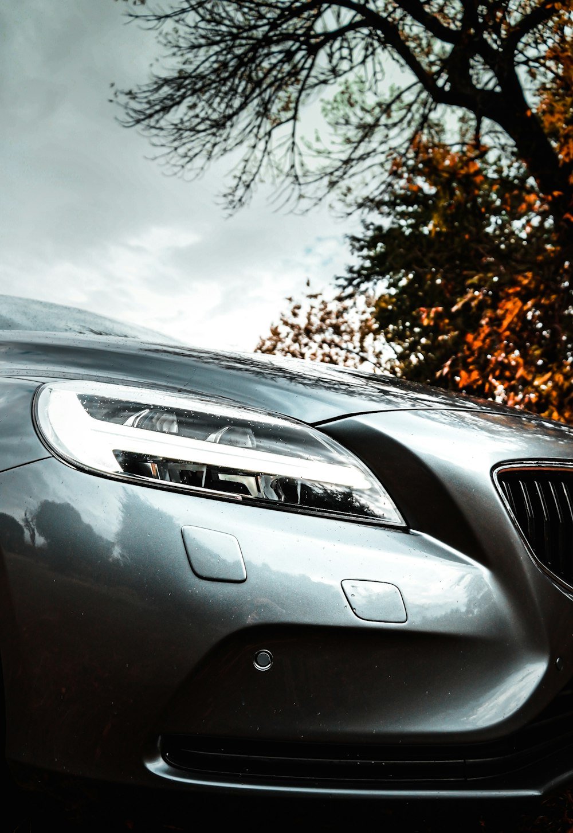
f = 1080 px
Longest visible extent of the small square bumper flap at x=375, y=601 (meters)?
0.10 m

